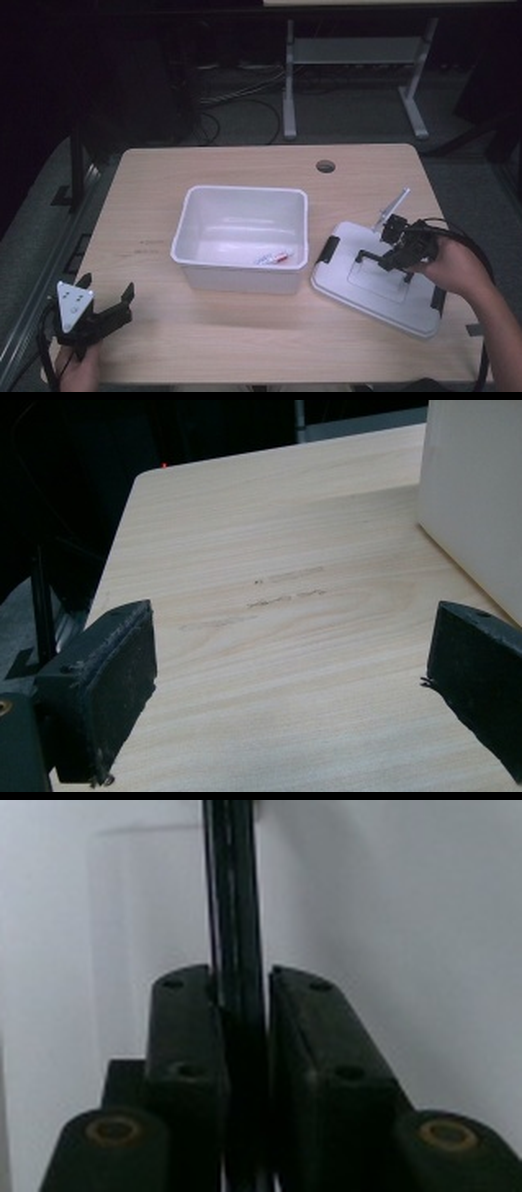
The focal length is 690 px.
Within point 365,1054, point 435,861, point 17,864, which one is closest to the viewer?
point 365,1054

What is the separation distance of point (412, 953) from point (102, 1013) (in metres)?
0.07

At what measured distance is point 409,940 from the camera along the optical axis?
167 mm

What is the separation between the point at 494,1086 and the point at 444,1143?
109 millimetres

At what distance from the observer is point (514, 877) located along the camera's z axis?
170 millimetres

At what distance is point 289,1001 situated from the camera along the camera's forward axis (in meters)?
0.09

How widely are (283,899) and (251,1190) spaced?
87 millimetres

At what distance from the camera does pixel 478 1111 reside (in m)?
0.17

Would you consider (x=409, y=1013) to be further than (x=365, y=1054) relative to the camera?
Yes

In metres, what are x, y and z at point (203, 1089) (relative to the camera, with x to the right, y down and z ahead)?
(-0.006, 0.010, 0.075)

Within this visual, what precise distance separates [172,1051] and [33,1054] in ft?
0.28

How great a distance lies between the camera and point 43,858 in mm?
147

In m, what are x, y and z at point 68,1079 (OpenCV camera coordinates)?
(-0.045, 0.019, 0.156)

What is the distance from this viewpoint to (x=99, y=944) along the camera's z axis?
154 mm

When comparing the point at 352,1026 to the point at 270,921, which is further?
the point at 270,921

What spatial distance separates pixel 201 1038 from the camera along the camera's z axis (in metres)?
0.08

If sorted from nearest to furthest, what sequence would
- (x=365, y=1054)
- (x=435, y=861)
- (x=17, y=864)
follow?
(x=365, y=1054)
(x=17, y=864)
(x=435, y=861)

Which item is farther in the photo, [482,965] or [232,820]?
[482,965]

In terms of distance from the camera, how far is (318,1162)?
0.250 feet

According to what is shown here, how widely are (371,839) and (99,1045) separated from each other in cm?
7.9

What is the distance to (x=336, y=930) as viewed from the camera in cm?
16.5

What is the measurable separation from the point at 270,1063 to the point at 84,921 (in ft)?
0.25

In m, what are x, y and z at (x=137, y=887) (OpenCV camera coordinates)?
(-0.028, -0.025, 0.154)
